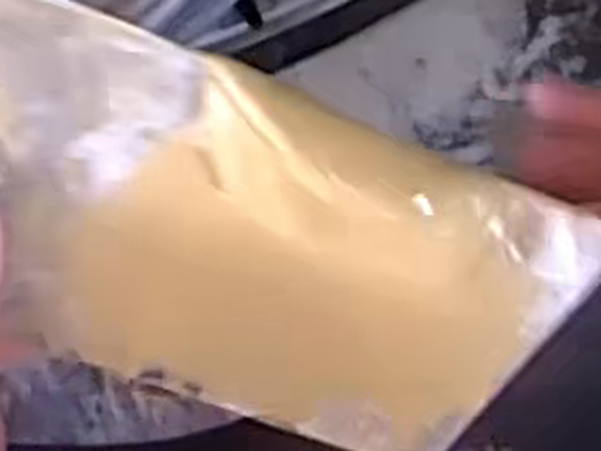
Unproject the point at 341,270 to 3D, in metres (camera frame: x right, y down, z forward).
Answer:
(0.007, 0.008, 0.228)

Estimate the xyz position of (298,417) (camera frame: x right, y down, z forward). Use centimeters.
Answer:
(-0.1, 4.0, 26.3)

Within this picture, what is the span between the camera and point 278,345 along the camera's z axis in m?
0.249

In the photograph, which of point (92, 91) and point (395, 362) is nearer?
point (92, 91)

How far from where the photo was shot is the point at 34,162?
0.220 meters

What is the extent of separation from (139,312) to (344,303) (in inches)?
1.54

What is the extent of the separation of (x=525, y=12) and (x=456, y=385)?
71.8cm

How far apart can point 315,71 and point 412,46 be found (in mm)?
73

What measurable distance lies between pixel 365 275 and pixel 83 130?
56 mm

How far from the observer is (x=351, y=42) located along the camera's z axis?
928mm

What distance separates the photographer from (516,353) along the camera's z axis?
0.255 m

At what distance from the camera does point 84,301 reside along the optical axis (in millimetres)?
241

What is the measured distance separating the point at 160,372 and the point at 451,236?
0.218 ft

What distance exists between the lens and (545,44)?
0.942 metres

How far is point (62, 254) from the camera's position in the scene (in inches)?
9.20

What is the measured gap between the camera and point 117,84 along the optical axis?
0.687 feet

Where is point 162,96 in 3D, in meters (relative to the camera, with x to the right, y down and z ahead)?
(-0.023, -0.021, 0.211)

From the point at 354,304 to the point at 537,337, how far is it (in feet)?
0.129

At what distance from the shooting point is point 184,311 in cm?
24.3
